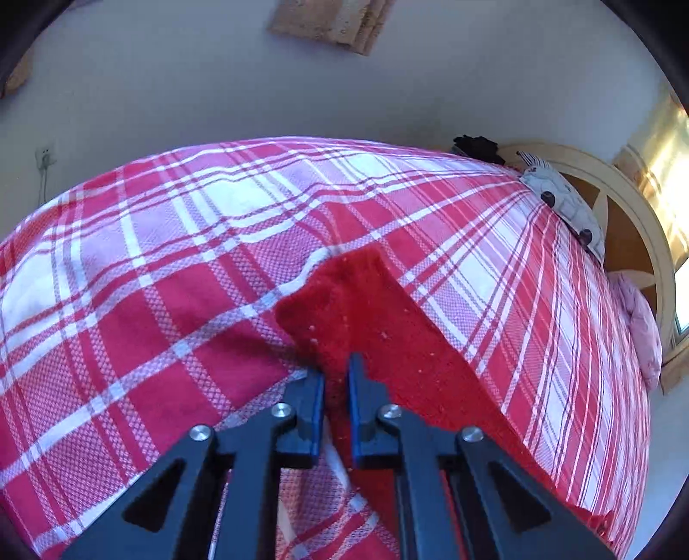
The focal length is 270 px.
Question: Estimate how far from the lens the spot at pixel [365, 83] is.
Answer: 0.883 meters.

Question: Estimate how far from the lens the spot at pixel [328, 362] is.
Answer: 0.107 meters.

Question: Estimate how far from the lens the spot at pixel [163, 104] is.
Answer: 0.545 meters.

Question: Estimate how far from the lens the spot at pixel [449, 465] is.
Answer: 0.061 meters.

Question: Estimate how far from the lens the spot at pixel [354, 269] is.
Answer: 0.143 meters.

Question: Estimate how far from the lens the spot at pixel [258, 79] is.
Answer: 0.662 meters.

